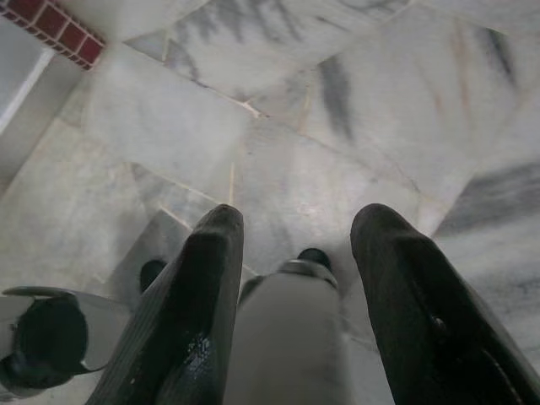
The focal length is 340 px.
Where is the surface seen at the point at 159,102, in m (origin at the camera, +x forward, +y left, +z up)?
(0.708, 0.232, 0.199)

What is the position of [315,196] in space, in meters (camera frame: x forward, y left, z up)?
(0.635, -0.084, 0.004)

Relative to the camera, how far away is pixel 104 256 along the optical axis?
702 mm

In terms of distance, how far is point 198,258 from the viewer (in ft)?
0.217

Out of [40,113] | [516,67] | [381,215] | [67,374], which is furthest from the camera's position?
[40,113]

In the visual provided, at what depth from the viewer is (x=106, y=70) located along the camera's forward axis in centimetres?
73.8

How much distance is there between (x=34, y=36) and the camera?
612 millimetres

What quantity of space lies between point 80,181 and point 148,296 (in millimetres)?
770

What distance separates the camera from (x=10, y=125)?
26.91 inches

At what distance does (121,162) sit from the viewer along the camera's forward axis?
71.2 cm

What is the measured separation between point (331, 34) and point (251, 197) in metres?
0.349

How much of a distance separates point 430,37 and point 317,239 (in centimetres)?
42.3

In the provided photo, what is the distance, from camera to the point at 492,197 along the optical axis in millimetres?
584

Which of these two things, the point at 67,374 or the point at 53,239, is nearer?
the point at 67,374

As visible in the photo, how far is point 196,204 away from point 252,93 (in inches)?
9.71

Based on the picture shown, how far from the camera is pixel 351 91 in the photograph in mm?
638

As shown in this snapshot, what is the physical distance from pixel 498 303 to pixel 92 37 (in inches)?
36.32

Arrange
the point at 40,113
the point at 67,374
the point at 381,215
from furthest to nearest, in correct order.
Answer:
the point at 40,113 → the point at 67,374 → the point at 381,215

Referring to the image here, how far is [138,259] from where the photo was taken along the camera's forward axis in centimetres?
68.7

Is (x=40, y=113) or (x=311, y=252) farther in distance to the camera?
(x=40, y=113)

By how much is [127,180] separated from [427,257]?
719 mm

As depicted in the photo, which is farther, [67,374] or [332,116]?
[332,116]

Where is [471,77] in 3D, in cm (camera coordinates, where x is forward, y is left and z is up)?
(60.4, -35.7, 21.6)
